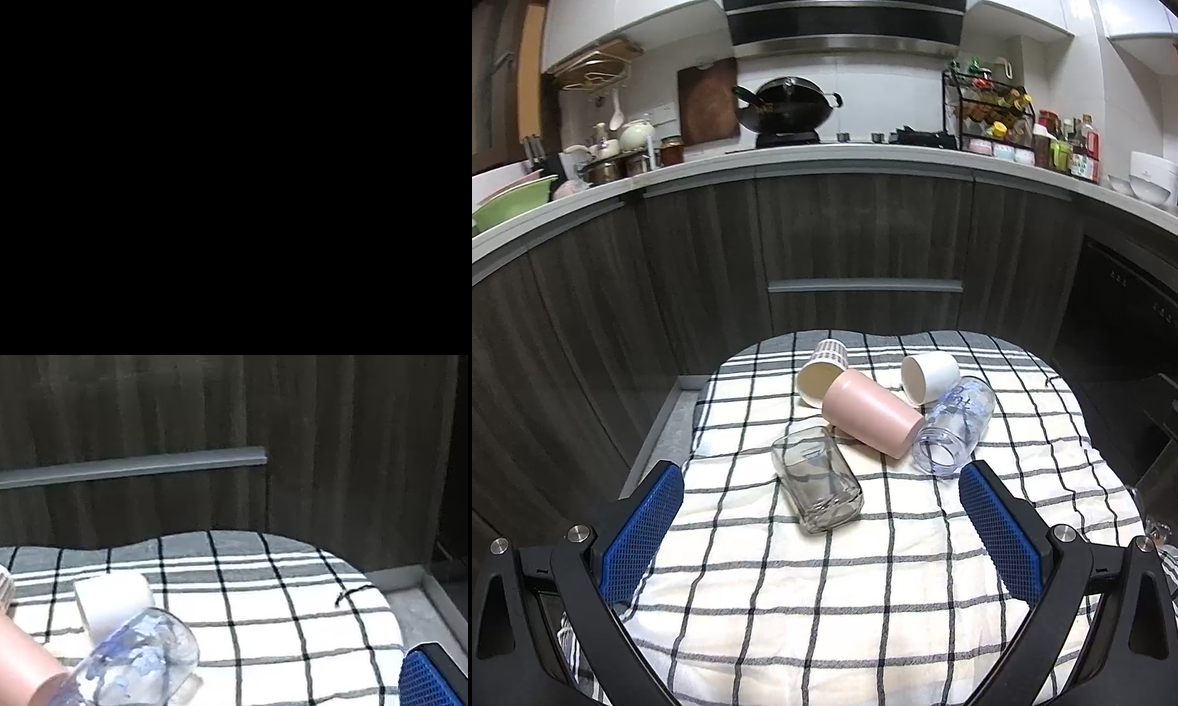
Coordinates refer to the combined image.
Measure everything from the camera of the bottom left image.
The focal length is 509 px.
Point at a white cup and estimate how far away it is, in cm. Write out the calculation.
Location: (112, 602)
Edge pixels: (80, 615), (151, 590)
Span in pixels = sqrt((151 - 80)^2 + (615 - 590)^2) = 75 px
Actual span ≈ 6.7 cm
Distance = focal length * actual span / span in pixels = 509 * 6.7 / 75 = 45.5 cm
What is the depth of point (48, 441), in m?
0.966
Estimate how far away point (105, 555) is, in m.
0.607
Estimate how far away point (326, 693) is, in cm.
39.3
